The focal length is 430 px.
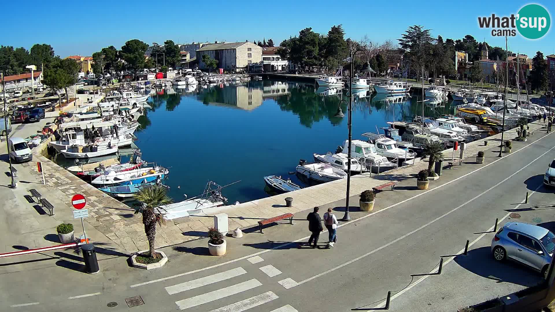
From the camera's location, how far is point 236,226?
17219mm

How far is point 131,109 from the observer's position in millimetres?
64812

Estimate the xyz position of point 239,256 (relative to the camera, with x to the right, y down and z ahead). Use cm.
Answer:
(-128, 338, 1444)

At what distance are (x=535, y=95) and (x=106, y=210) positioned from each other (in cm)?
7942

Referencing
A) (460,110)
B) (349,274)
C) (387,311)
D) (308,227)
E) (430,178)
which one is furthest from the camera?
(460,110)

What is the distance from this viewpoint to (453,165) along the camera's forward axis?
28094 mm

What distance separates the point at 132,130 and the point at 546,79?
68.9 metres

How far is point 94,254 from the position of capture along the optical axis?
43.1 feet

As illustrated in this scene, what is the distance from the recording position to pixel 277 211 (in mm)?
19031

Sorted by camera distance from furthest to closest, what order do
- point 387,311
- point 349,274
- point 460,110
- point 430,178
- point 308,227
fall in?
1. point 460,110
2. point 430,178
3. point 308,227
4. point 349,274
5. point 387,311

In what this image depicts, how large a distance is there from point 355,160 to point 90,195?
57.0ft

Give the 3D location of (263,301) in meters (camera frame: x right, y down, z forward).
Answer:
(-0.39, 3.95, 11.62)

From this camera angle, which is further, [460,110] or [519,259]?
[460,110]

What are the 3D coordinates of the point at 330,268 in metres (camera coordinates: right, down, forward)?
(1.69, 3.57, 13.61)

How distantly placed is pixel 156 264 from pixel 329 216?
5948 mm

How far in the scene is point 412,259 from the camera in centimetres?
1426

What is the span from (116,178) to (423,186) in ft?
62.9

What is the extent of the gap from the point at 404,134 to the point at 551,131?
48.0 feet

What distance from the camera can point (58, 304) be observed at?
11.4 metres

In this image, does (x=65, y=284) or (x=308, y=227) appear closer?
(x=65, y=284)

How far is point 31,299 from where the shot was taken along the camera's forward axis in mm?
11727

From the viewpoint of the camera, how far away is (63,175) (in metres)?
27.5

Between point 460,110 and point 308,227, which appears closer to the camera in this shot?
point 308,227
